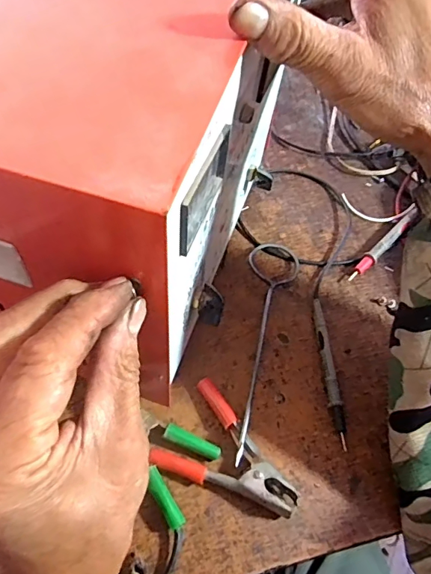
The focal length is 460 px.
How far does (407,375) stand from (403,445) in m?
0.052

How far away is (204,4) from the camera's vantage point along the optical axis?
0.711 feet

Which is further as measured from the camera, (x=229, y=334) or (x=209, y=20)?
(x=229, y=334)

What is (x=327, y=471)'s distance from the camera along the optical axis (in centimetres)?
32.5

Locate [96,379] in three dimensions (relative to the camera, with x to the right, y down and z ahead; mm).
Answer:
(-48, 37, 186)

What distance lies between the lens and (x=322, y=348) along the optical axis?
14.42 inches

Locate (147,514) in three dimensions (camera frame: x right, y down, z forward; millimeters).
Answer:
(-45, 151, 304)

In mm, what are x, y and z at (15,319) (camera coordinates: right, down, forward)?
(-77, 13, 177)

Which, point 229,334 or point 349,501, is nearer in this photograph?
point 349,501

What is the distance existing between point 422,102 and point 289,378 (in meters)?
0.217

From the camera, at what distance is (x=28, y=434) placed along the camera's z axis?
0.500 ft

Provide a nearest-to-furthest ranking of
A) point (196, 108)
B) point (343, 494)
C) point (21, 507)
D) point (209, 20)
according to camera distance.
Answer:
point (21, 507) → point (196, 108) → point (209, 20) → point (343, 494)

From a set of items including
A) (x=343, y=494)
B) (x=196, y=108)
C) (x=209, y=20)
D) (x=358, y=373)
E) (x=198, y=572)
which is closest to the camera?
(x=196, y=108)

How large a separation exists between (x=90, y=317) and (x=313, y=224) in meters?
0.314

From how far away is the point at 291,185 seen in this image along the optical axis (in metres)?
0.470

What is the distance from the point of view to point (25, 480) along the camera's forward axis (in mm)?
152

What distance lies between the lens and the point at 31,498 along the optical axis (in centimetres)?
15.5

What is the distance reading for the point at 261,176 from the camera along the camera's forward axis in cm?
38.3

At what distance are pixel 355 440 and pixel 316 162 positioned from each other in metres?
0.292

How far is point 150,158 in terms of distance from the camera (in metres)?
0.168

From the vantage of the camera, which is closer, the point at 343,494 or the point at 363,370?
the point at 343,494

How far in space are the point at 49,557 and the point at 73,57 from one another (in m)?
0.197

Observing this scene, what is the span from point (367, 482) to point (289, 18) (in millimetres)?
292
